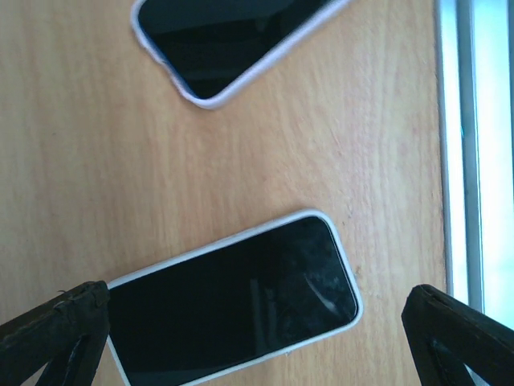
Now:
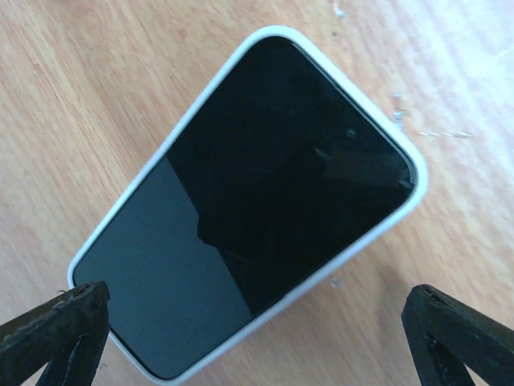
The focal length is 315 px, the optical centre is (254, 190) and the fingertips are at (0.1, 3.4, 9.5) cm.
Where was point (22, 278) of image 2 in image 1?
[28, 276]
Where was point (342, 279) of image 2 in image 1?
[293, 355]
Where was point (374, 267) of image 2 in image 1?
[314, 353]
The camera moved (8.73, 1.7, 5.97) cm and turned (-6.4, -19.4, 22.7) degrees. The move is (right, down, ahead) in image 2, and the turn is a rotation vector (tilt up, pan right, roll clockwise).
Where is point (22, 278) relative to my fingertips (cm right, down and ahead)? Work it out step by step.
Match in image 1: (28, 276)
Lens distortion: small
Without the rotation = (28, 276) rotated by (6.4, 19.4, -22.7) degrees = (198, 279)
Disparity in x = 198 - 22 = 176 px
Pixels from centre = 198 - 254 = -56 px
Depth = (focal length · move right - pixels from centre · move ahead) / disparity = (315 · 8.73 - (-56) · 5.97) / 176 = (2749.95 - (-334.32)) / 176 = 3084.27 / 176 = 17.5 cm
Right of the camera ≈ -13.1 cm
Down from the camera ≈ 4.9 cm
Offset = (right, down, depth) - fingertips = (-13.1, 4.9, 17.5) - (0.1, 3.4, 9.5) = (-13.2, 1.5, 8.0) cm
Between the fingers? no
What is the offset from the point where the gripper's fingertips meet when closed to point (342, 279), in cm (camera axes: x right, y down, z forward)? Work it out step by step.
Match in image 1: (293, 355)
Lens distortion: small
Without the rotation = (293, 355) rotated by (6.4, 19.4, -22.7) degrees = (466, 281)
Disparity in x = 466 - 342 = 124 px
Pixels from centre = 466 - 254 = 212 px
Depth = (focal length · move right - pixels from centre · move ahead) / disparity = (315 · 8.73 - 212 · 5.97) / 124 = (2749.95 - 1265.64) / 124 = 1484.31 / 124 = 12.0 cm
Right of the camera = (x - centre x) · depth / focal length = (342 - 254) · 12.0 / 315 = 3.4 cm
Down from the camera = (y - centre y) · depth / focal length = (279 - 190) · 12.0 / 315 = 3.4 cm
Offset = (right, down, depth) - fingertips = (3.4, 3.4, 12.0) - (0.1, 3.4, 9.5) = (3.3, 0.0, 2.5) cm
Between the fingers? no
